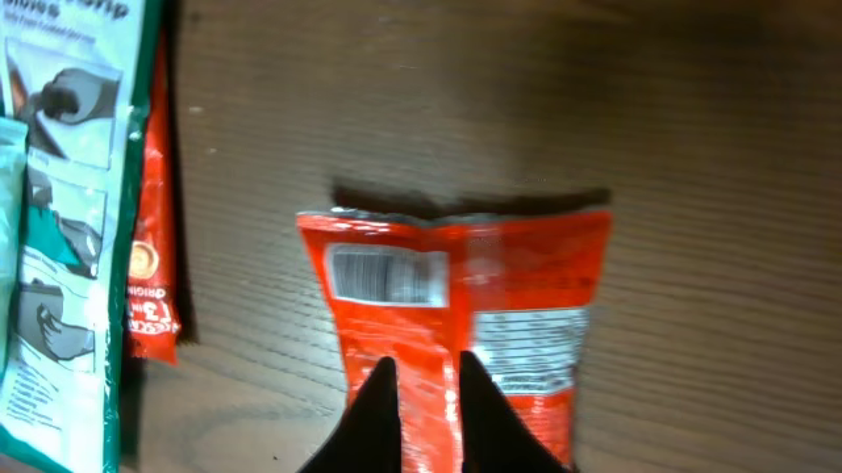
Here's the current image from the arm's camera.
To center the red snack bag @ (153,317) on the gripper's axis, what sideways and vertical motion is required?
You'd move 4.6 in to the left and 1.6 in down.
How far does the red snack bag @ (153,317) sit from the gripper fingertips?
I'd put it at 5.9 in.
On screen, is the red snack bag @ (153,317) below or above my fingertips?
In the picture, the red snack bag @ (153,317) is above the fingertips.
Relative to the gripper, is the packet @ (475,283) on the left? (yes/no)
no
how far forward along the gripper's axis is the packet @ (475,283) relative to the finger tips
Close to 2.7 in.
